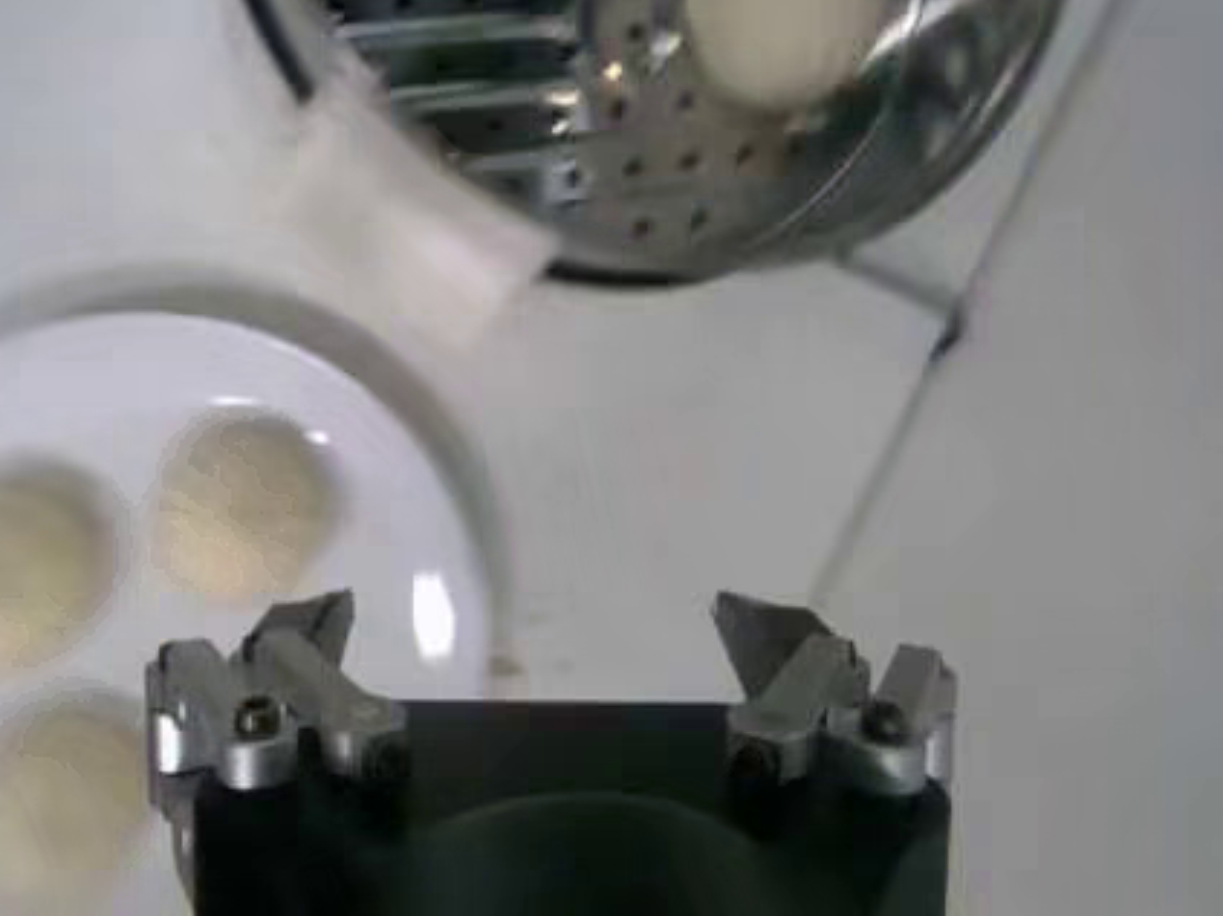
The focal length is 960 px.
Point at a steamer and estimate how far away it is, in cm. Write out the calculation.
Pixel: (946, 53)
Edges: (281, 69), (1036, 69)
Size in pixels = 1036 - 281 = 755 px
Physical size ≈ 25.1 cm
Distance from the camera = focal length × physical size / size in pixels = 960 × 25.1 / 755 = 31.9 cm
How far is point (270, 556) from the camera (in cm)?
46.0
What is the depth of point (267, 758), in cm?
14.2
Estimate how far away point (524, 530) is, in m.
0.504
